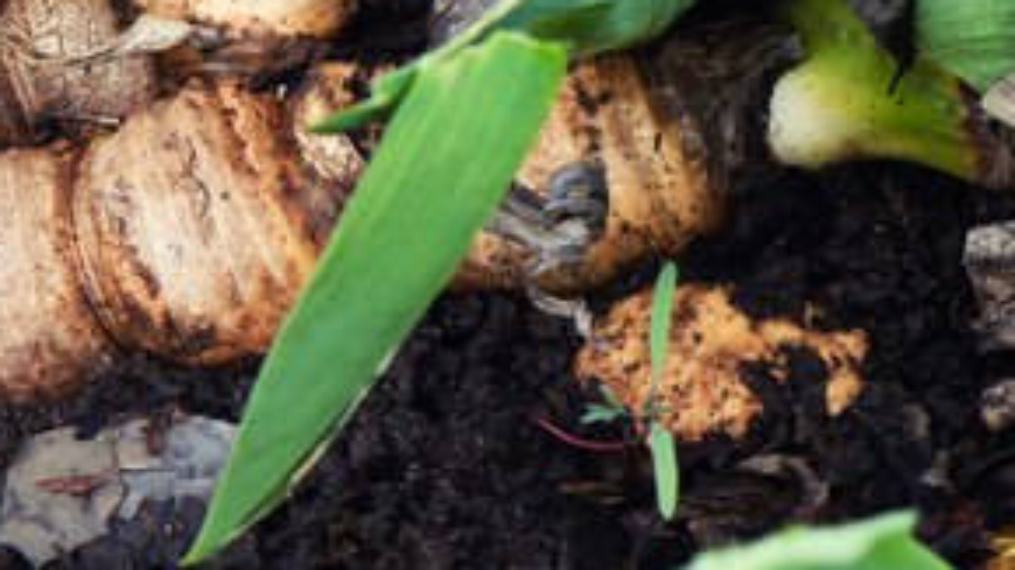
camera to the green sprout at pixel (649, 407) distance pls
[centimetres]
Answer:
About 50.9 cm
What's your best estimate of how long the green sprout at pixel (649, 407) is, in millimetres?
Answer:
About 37 mm
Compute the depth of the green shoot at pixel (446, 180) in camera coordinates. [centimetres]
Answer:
About 41.0 cm
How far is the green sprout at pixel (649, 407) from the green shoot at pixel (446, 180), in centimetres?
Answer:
About 11.5 cm
